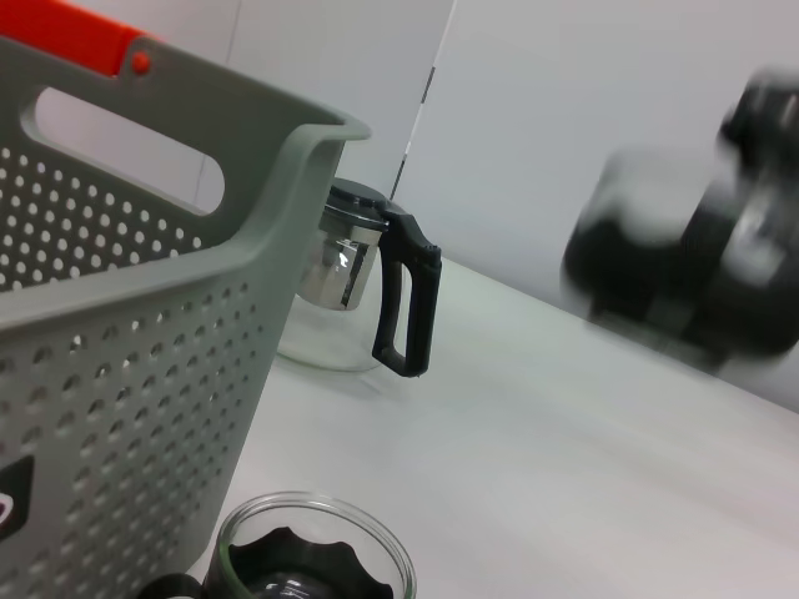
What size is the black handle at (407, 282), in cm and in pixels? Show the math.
Actual size: about 10.8 cm
Edge pixels: (402, 376), (412, 216)
Size in pixels = sqrt((412 - 402)^2 + (376 - 216)^2) = 160 px
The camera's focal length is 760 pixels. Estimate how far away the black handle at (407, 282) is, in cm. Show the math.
Depth = focal length * actual size / size in pixels = 760 * 10.8 / 160 = 51.3 cm
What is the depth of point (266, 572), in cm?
30.9
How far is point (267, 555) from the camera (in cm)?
31.0
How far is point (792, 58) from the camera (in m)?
0.763
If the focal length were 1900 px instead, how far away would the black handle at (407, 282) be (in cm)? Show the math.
Depth = focal length * actual size / size in pixels = 1900 * 10.8 / 160 = 128.2 cm
